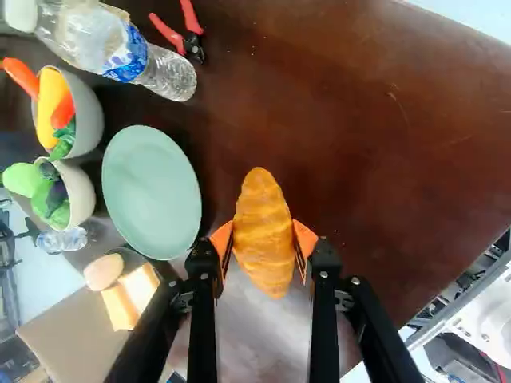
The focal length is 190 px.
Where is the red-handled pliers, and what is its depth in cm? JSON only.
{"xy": [193, 46], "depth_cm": 26.9}
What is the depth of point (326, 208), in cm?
25.5
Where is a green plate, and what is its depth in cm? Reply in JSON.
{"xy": [151, 192], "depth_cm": 36.2}
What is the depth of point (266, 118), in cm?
26.1
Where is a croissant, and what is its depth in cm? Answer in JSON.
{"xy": [262, 231], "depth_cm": 16.7}
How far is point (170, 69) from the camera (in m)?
0.245
